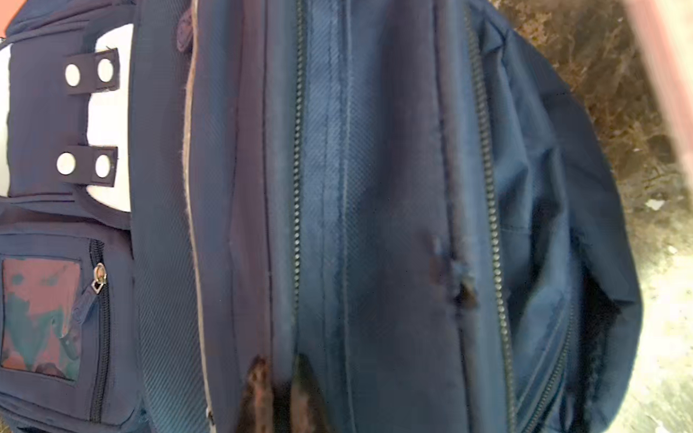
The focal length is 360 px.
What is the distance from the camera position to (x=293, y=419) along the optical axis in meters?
0.078

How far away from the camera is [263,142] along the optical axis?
87 millimetres

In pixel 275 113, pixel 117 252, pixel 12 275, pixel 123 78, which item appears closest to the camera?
pixel 275 113

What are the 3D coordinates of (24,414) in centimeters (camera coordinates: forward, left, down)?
(23.8, 22.8, 13.2)

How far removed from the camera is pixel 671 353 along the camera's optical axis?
0.794ft

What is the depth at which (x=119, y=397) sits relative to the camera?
214 millimetres

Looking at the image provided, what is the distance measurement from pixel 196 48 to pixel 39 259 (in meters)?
0.218

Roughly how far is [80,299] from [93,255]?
0.030 metres

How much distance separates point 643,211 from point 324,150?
8.76 inches

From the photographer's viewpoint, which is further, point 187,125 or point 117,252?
point 117,252

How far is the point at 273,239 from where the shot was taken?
0.290ft

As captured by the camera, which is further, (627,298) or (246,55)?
(627,298)

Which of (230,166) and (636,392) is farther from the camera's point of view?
(636,392)

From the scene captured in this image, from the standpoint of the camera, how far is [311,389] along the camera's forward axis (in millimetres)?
85

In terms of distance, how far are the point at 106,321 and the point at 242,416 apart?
0.628 feet

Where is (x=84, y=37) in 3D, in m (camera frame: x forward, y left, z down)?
(0.191, 0.163, -0.104)

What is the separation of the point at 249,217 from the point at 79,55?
0.188 metres

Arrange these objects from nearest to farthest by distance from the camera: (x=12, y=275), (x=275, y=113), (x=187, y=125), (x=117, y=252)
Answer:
(x=275, y=113) → (x=187, y=125) → (x=117, y=252) → (x=12, y=275)

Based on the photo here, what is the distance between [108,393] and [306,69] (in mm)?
233

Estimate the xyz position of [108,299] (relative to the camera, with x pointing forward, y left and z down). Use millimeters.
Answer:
(210, 148, 48)

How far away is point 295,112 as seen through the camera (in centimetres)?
8.8

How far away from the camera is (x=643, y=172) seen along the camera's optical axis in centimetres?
23.9

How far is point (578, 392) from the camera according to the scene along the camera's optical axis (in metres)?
0.206
